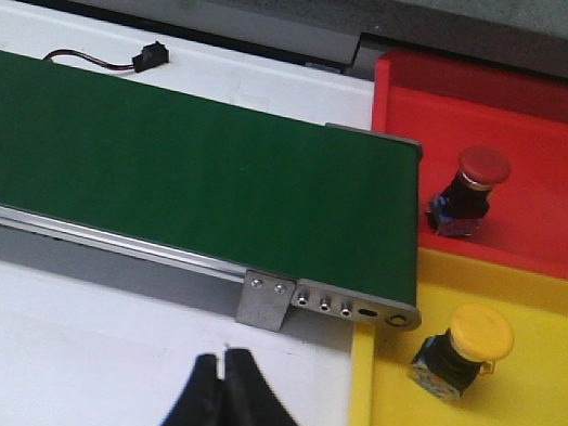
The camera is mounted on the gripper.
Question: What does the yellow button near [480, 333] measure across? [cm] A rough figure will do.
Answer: 4 centimetres.

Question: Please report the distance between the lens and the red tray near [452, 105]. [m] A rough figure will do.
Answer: 0.56 metres.

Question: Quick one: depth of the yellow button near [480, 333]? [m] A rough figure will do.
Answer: 0.32 metres.

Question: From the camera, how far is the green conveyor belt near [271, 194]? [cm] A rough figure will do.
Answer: 38 centimetres.

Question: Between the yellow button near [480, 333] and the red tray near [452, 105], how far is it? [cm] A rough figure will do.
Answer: 32 centimetres.

